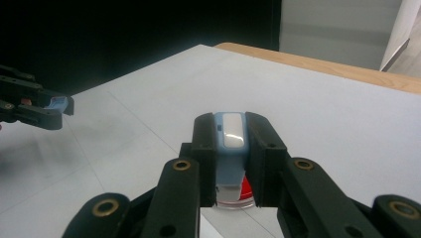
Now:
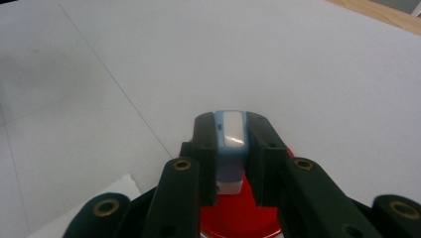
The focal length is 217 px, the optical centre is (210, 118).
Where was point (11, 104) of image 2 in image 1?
[90, 152]
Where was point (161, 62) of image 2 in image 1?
[180, 117]
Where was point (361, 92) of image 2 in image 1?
[310, 118]
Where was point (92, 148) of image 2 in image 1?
[145, 169]
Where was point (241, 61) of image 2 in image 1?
[232, 110]
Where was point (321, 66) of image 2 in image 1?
[283, 106]
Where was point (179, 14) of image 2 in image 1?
[188, 86]
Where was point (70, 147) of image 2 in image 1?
[131, 170]
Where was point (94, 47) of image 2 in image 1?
[136, 113]
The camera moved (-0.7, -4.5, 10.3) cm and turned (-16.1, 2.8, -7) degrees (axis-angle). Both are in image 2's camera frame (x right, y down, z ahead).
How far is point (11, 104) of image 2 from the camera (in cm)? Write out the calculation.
Match in image 1: (90, 152)
Lens distortion: small
Without the rotation = (90, 152) rotated by (16.1, -2.8, 7) degrees = (75, 75)
Parallax in x = 75 - 11 = 64 px
Pixels from centre = 75 - 210 = -135 px
Depth = (focal length × move right - pixels from centre × move ahead) / parallax = (217 × (-0.7) - (-135) × 10.3) / 64 = (-151.9 - (-1390.5)) / 64 = 1238.6 / 64 = 19.4 cm
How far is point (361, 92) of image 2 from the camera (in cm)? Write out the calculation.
Match in image 1: (310, 118)
Lens distortion: small
Without the rotation = (310, 118) rotated by (16.1, -2.8, 7) degrees = (303, 68)
Parallax in x = 303 - 361 = -58 px
Pixels from centre = 303 - 210 = 93 px
Depth = (focal length × move right - pixels from centre × move ahead) / parallax = (217 × (-0.7) - 93 × 10.3) / (-58) = (-151.9 - 957.9) / (-58) = -1109.8 / (-58) = 19.1 cm
